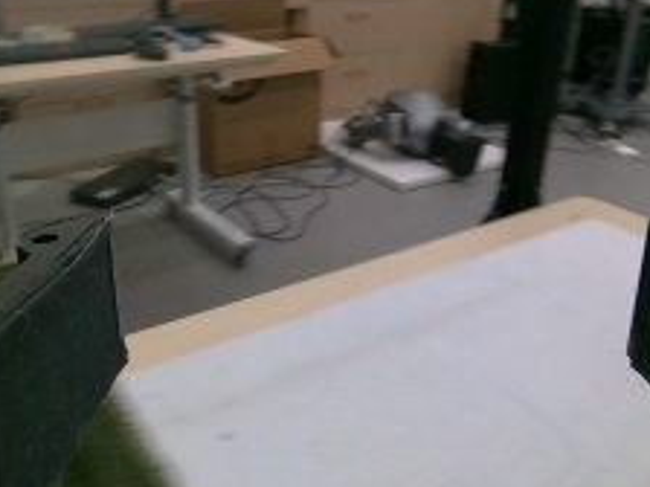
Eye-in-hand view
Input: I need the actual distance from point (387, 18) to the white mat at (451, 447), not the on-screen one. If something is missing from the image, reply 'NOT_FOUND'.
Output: 2.95 metres
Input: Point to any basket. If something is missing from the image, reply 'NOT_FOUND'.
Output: NOT_FOUND
